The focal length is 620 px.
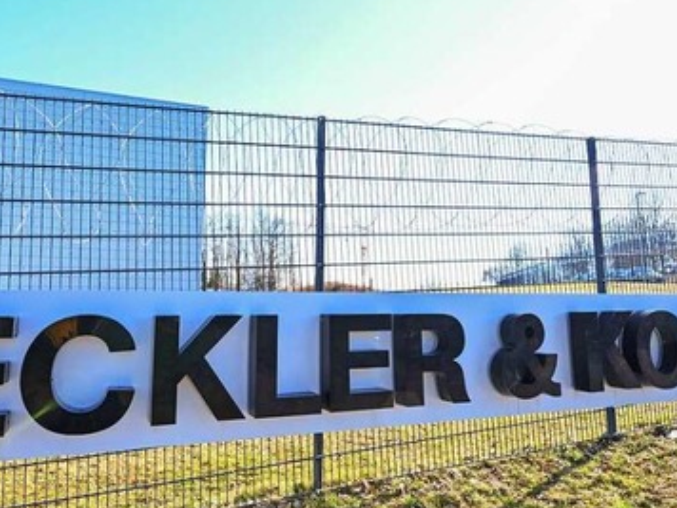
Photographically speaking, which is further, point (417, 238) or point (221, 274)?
point (417, 238)

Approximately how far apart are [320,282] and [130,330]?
1.66 metres

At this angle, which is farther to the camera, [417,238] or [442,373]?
[417,238]

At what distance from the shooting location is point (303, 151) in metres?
4.42

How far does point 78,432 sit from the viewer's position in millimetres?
2844

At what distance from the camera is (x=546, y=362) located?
4330mm

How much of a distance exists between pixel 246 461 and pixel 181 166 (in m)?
2.40

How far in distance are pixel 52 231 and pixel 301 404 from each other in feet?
5.86

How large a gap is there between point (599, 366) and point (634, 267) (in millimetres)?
1880

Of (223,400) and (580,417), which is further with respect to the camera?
(580,417)

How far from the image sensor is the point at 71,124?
3674 mm

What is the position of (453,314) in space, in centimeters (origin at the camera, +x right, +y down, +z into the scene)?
(70, 38, 409)

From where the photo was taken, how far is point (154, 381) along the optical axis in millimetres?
3055

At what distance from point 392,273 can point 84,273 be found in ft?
7.29

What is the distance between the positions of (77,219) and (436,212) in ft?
8.93

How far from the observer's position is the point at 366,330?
3749mm

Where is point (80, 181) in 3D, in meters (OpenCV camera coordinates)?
(-1.60, -0.45, 3.64)

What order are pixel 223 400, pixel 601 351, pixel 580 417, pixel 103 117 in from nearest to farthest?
pixel 223 400 < pixel 103 117 < pixel 601 351 < pixel 580 417

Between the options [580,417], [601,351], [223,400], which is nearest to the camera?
[223,400]

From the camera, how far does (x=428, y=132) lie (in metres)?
5.03

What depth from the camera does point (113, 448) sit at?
9.63 ft

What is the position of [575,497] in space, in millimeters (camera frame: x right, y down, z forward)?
(1601, 1678, 4682)

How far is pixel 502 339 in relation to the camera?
4242 millimetres
